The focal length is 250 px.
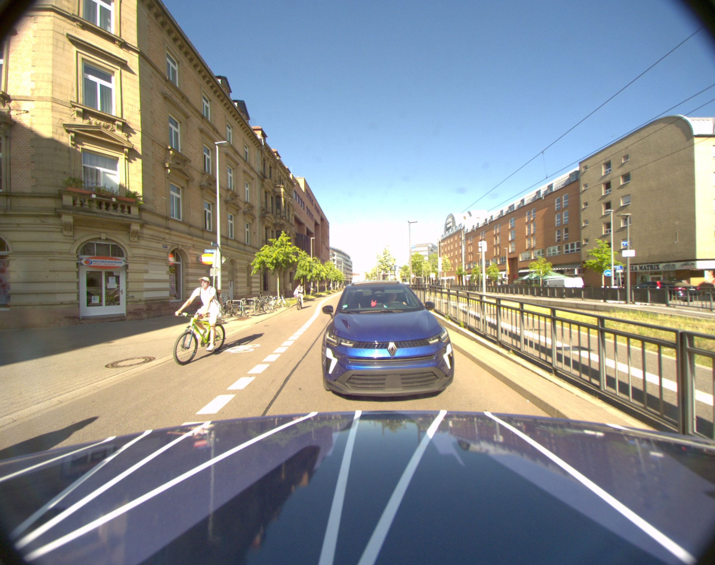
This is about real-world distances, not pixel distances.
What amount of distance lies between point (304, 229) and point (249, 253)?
24.6 m

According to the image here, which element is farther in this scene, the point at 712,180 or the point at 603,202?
the point at 603,202

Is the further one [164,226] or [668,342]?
[164,226]

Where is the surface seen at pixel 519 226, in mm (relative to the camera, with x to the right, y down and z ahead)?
(34750, -12664, 54442)

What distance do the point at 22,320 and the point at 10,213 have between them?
13.7ft

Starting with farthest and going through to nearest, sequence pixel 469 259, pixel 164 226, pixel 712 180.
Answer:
pixel 469 259 → pixel 712 180 → pixel 164 226

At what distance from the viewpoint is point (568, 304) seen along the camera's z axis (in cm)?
1396

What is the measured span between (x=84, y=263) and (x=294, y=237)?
27211 millimetres

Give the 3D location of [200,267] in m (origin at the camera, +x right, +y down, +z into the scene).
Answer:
(-10.10, -1.15, 15.97)

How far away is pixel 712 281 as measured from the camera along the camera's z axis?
2699cm

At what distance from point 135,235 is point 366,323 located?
517 inches

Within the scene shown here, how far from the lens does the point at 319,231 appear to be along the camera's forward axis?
207 ft

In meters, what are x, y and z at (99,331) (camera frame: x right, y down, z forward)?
(-9.98, 1.79, 9.68)

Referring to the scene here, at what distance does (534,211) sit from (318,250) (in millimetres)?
48471

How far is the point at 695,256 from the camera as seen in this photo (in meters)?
25.2

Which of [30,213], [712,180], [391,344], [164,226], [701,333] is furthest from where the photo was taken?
[712,180]

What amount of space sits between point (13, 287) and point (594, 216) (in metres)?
55.0

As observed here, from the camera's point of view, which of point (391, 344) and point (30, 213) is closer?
point (391, 344)

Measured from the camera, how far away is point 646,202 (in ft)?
96.4

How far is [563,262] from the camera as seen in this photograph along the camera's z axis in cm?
4253

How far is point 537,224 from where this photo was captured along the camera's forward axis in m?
48.7

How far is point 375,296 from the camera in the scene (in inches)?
179

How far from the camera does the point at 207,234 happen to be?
16814mm
